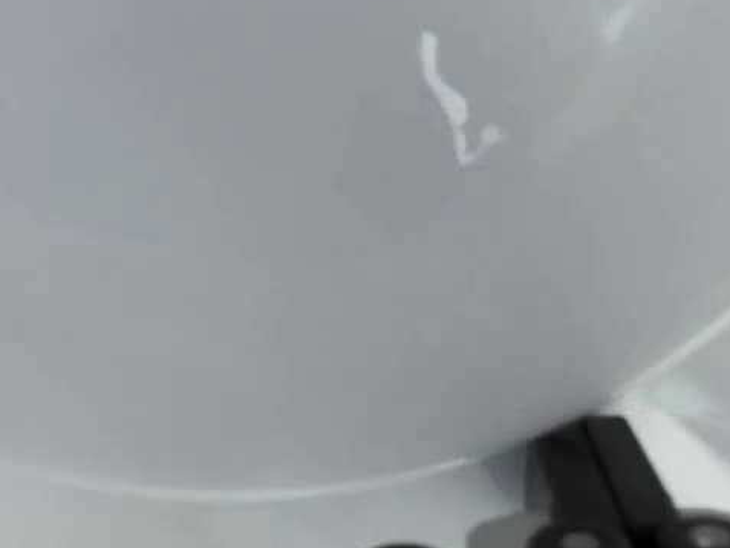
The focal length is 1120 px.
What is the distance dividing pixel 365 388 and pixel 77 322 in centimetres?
4.0

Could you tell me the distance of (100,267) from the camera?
0.15 metres

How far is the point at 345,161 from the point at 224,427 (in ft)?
0.13

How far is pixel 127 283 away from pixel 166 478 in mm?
27

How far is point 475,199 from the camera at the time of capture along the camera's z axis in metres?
0.15

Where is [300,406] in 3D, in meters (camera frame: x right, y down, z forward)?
(-0.009, 0.019, 0.155)

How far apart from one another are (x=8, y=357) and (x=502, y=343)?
2.63 inches

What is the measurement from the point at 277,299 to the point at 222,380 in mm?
13

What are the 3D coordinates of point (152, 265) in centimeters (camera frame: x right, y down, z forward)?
(-2.9, -0.1, 15.2)

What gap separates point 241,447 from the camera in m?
0.15

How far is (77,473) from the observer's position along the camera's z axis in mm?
149

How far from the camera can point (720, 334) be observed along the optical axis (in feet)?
0.55

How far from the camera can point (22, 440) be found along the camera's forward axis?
0.15 metres

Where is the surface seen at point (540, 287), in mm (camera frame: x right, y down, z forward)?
(24, 2, 156)

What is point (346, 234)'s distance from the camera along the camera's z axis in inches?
6.04

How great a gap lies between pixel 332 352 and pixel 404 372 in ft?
0.03

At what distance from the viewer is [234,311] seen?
15.4cm

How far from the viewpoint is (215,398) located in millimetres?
153
